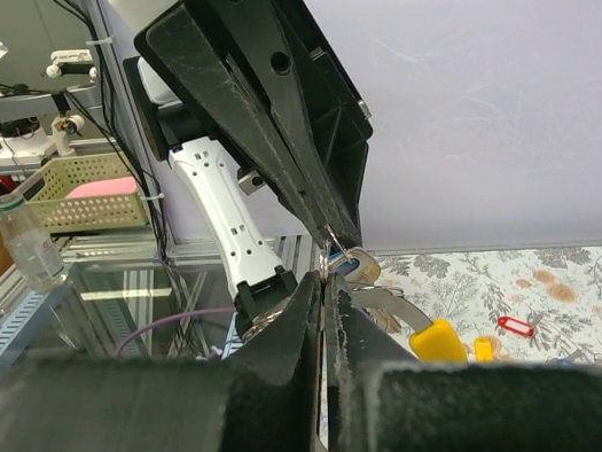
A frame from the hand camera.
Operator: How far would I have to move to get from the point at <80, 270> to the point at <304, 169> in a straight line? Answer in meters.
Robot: about 0.815 meters
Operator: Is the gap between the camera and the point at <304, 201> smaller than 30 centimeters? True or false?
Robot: true
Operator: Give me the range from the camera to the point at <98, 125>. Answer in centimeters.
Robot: about 71.6 centimeters
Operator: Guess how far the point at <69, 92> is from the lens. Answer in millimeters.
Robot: about 700 millimeters
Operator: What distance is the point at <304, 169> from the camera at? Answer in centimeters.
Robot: about 17.5 centimeters
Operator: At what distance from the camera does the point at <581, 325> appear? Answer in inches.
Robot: about 23.3 inches
